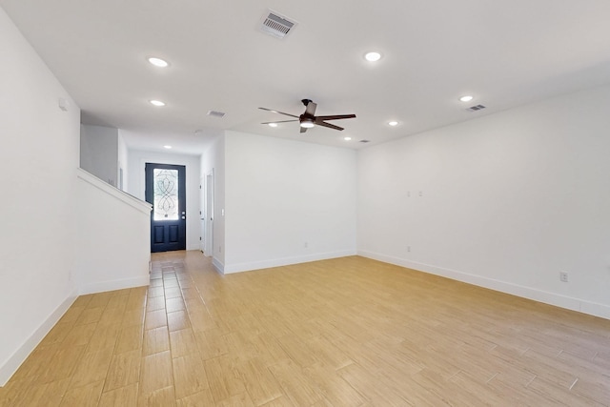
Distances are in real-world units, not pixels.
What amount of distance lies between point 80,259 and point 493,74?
19.8 ft

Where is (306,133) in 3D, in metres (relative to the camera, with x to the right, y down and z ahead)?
(0.03, -1.48, 5.42)

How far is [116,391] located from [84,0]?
2845mm

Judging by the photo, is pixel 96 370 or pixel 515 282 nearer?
pixel 96 370

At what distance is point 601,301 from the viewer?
3.15 meters

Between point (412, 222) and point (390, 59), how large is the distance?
3.72 metres

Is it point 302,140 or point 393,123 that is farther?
point 302,140

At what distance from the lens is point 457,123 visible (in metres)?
4.68

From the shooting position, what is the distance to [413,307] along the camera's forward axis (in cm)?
344

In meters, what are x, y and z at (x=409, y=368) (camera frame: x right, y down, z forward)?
(0.88, 1.39, 2.15)

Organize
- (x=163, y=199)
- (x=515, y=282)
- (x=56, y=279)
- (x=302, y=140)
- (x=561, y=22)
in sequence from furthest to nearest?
(x=163, y=199)
(x=302, y=140)
(x=515, y=282)
(x=56, y=279)
(x=561, y=22)

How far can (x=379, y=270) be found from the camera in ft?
17.5

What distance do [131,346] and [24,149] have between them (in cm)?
205

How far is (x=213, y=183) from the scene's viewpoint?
19.5ft

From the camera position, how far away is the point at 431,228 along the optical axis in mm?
5105

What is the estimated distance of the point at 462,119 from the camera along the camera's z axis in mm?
4492

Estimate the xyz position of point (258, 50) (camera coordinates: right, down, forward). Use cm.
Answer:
(-44, -147, 246)

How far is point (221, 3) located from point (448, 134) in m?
4.48

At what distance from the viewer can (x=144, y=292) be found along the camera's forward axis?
13.1ft

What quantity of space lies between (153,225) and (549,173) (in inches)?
337

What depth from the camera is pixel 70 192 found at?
11.3ft

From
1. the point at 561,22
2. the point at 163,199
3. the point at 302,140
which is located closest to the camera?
the point at 561,22
